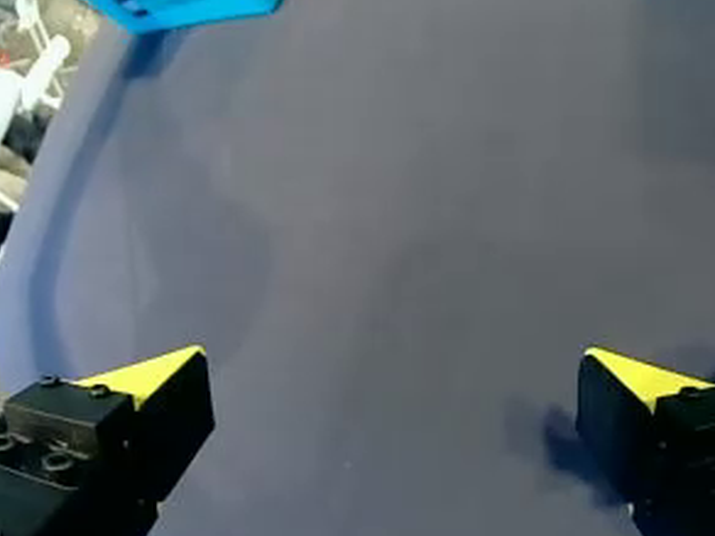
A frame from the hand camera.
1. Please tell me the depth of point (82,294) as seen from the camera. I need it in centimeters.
~62.2 cm.
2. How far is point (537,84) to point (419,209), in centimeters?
~12.8 cm.
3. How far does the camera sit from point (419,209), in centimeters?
~37.5 cm.
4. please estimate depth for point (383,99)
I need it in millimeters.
~420 mm.
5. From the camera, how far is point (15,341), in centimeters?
~72.7 cm.
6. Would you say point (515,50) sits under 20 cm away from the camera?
No.
